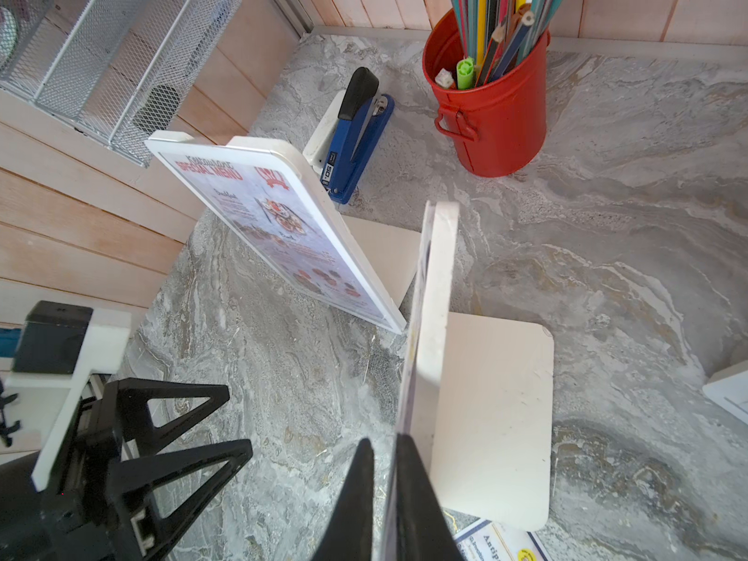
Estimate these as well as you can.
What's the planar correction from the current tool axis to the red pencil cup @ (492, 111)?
8.2 cm to the right, 8.6 cm up.

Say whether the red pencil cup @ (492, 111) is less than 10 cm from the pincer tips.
No.

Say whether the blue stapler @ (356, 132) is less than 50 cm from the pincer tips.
Yes.

